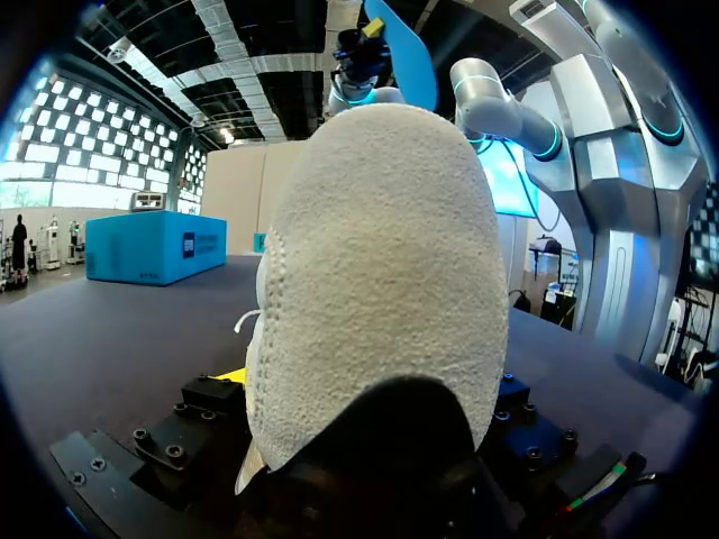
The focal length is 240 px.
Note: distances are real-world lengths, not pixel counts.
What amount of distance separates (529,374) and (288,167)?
258.7 centimetres

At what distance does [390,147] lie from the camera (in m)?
0.060

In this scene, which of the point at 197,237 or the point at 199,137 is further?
the point at 199,137

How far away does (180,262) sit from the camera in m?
0.392

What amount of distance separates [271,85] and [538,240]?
6.169 m

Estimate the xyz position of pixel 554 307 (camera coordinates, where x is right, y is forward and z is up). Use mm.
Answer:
(1974, 1761, -321)

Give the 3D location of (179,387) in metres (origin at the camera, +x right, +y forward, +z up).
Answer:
(-0.115, 0.108, -0.073)

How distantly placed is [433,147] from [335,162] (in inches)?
1.15

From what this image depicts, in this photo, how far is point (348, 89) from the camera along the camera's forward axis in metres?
0.402

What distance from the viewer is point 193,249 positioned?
1.474ft

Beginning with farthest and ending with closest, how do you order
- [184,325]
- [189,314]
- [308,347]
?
[189,314] > [184,325] > [308,347]

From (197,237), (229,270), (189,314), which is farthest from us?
(229,270)

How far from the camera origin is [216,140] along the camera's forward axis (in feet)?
17.980

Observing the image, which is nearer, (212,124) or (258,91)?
(258,91)

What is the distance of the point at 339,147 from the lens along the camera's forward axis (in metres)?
0.061

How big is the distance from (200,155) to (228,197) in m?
5.259

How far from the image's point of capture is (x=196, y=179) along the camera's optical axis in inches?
208.14

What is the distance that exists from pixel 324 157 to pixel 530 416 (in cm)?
11.7

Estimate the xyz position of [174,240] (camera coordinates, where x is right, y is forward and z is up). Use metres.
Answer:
(-0.360, 0.363, 0.068)

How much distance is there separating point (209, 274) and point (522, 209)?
6.498 feet

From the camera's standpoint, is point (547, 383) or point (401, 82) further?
point (401, 82)

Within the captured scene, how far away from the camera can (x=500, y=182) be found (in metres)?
1.526

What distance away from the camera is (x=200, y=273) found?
18.99 inches
